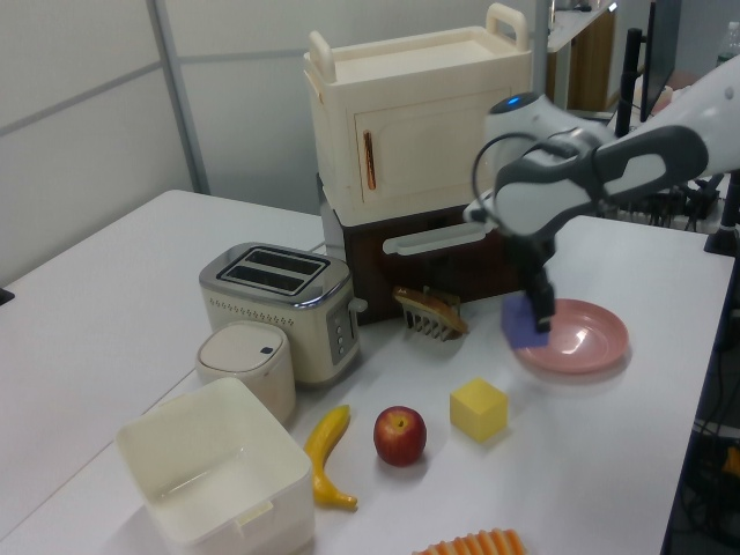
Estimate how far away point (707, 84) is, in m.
0.68
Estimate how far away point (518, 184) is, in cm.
80.9
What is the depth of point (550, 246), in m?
0.99
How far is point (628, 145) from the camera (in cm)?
71.1
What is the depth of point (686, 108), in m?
0.68
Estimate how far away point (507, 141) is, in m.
0.90
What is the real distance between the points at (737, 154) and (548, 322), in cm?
43.0
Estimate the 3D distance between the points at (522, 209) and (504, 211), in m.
0.03
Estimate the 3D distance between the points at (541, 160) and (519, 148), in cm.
8.7
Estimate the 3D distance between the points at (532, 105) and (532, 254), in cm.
21.4
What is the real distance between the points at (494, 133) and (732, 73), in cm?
30.3
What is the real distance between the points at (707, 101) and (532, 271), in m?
0.38
